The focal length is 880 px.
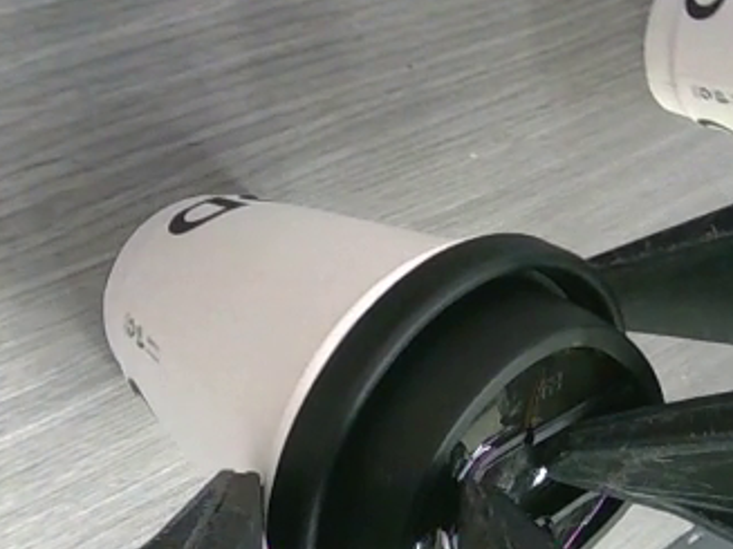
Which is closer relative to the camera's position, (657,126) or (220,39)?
(220,39)

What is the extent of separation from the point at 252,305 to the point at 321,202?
103 millimetres

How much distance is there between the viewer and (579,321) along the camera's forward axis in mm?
150

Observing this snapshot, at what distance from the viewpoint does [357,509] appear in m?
0.137

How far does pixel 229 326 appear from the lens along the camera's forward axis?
6.68 inches

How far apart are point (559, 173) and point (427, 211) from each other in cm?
6.3

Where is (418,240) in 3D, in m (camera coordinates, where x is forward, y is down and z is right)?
(0.165, -0.006, 0.010)

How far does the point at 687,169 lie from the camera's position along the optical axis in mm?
374

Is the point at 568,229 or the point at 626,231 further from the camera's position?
the point at 626,231

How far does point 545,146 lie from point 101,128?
0.527ft

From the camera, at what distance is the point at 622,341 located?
157mm

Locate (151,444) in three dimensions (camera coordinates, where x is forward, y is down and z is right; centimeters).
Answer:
(25.4, 5.0, -6.3)

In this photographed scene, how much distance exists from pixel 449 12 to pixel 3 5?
130 mm

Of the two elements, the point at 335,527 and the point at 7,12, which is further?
the point at 7,12

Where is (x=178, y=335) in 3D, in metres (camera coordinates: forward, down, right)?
(0.184, 0.013, -0.039)

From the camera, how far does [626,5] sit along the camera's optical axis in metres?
0.323

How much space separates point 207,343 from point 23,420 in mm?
84

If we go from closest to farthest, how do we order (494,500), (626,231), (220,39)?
(494,500)
(220,39)
(626,231)

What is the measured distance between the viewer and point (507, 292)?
0.505ft

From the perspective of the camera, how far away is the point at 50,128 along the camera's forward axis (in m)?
0.215

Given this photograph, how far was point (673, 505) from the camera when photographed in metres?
0.167

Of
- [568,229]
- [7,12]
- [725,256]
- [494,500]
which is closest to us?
[494,500]

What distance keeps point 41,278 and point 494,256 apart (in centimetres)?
12.6
